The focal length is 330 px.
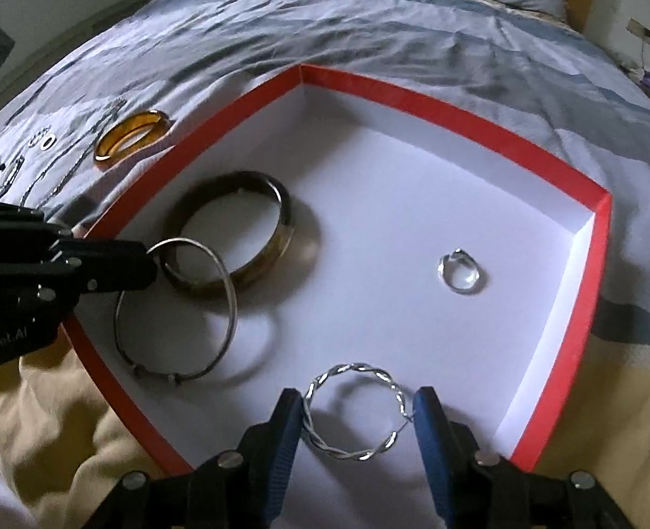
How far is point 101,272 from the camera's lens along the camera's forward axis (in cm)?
12.1

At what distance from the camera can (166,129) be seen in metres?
0.233

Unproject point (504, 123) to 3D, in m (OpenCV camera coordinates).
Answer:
(0.131, -0.112, 0.210)

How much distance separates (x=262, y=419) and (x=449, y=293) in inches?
3.78

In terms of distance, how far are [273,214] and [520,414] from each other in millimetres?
147

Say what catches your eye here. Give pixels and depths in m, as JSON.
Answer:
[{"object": "box", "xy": [601, 248], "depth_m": 0.102}]

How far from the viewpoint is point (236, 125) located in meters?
0.186

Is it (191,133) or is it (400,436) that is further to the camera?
(191,133)

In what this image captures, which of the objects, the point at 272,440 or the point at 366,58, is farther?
the point at 366,58

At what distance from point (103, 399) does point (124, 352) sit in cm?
2.5

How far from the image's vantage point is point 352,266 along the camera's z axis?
5.99 inches

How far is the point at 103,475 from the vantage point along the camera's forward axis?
0.325 feet

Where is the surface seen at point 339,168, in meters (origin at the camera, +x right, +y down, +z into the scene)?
(0.008, -0.056, 0.187)

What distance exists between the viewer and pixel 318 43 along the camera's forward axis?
32.6 centimetres

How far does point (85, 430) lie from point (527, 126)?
342 millimetres

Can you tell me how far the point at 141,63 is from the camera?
0.372 metres

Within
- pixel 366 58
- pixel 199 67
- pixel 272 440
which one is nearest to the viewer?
pixel 272 440

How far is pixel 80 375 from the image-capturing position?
0.124 metres
